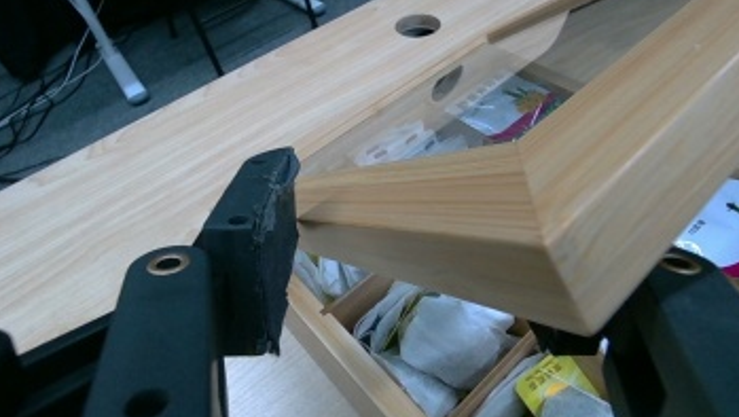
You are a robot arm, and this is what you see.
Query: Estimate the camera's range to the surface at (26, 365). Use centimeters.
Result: 6.7
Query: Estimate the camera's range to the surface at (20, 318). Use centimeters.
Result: 30.9
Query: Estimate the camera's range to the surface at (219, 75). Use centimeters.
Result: 164.0
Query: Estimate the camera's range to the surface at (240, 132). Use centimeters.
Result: 41.4
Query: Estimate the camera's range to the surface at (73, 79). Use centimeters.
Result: 175.4
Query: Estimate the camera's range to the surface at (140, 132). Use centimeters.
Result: 42.8
